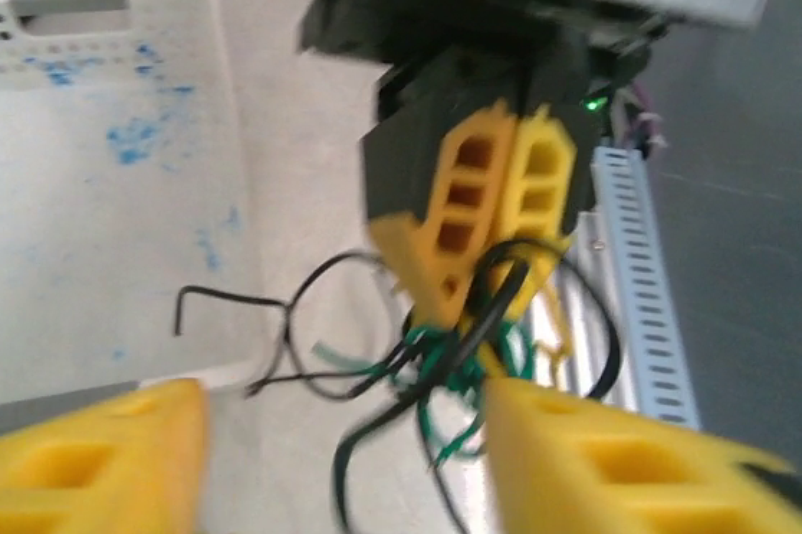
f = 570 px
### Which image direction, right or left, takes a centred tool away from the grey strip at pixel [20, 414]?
Right.

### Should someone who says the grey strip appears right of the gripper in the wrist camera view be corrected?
Yes.

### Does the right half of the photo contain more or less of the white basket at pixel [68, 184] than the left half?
Less.

